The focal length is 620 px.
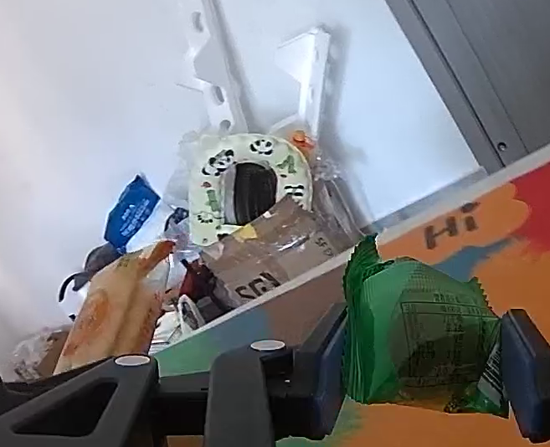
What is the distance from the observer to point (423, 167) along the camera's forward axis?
6.575ft

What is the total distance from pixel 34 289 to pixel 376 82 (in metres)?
1.727

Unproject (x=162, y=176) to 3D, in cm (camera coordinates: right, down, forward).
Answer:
(-40.3, -16.1, 220.7)

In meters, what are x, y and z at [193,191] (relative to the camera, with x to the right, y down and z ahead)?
(-0.234, -0.089, 1.783)

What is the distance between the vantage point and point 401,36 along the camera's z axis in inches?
71.35

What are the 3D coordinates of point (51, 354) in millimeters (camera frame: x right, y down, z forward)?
(-977, 559, 2533)

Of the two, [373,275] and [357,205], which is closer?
[373,275]

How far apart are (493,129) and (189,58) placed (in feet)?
3.228

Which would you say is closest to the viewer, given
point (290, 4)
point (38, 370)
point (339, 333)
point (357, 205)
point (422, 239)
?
point (339, 333)

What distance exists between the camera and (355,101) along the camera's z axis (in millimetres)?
1939

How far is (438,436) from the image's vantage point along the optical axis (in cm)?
34.3

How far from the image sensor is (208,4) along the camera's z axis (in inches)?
72.95

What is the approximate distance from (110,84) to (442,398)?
210.6 centimetres

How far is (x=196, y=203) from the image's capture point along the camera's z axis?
5.918ft

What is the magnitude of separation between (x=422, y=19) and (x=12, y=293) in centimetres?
208.5

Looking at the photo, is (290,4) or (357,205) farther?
(357,205)

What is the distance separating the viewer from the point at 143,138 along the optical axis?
215.1 centimetres

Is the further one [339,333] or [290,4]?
[290,4]

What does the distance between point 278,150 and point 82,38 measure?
0.854 meters

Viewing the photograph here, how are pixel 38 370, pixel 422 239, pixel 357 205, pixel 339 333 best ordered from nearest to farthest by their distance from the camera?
pixel 339 333 < pixel 422 239 < pixel 357 205 < pixel 38 370

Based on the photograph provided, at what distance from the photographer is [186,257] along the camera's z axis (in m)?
1.997

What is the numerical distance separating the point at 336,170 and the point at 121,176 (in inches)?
32.59

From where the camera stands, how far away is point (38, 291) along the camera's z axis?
2.624 meters
